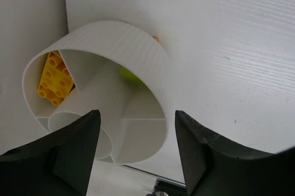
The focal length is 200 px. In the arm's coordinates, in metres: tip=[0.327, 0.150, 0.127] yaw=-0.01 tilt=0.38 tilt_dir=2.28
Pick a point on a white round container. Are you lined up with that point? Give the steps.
White round container: at (132, 54)
Spot straight below the gripper: (162, 54)
Gap right in the picture ≈ -0.014 m
Gap up in the picture ≈ 0.029 m
Picture right, in the arm's axes = (cos(yaw), sin(yaw)) = (cos(-0.01), sin(-0.01)) = (1.000, -0.010)
Picture up, in the arm's axes = (-sin(yaw), cos(yaw)) = (0.010, 1.000)
Move = gap right × picture right + gap up × picture up = -0.014 × (1.000, -0.010) + 0.029 × (0.010, 1.000) = (-0.014, 0.029) m
Target = tip + move = (0.327, 0.150) + (-0.014, 0.029) = (0.313, 0.179) m
Distance to move = √((-0.014)² + 0.029²) = 0.032 m
Lined up (within 0.02 m)? 0.032 ≥ 0.02, so no
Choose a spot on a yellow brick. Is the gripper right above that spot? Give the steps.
Yellow brick: at (54, 76)
Spot straight below the gripper: (162, 54)
Gap right in the picture ≈ -0.092 m
Gap up in the picture ≈ 0.002 m
Picture right, in the arm's axes = (cos(yaw), sin(yaw)) = (cos(-0.01), sin(-0.01)) = (1.000, -0.010)
Picture up, in the arm's axes = (-sin(yaw), cos(yaw)) = (0.010, 1.000)
Move = gap right × picture right + gap up × picture up = -0.092 × (1.000, -0.010) + 0.002 × (0.010, 1.000) = (-0.092, 0.003) m
Target = tip + move = (0.327, 0.150) + (-0.092, 0.003) = (0.235, 0.153) m
Distance to move = √((-0.092)² + 0.003²) = 0.092 m
Lined up (within 0.02 m)? 0.092 ≥ 0.02, so no
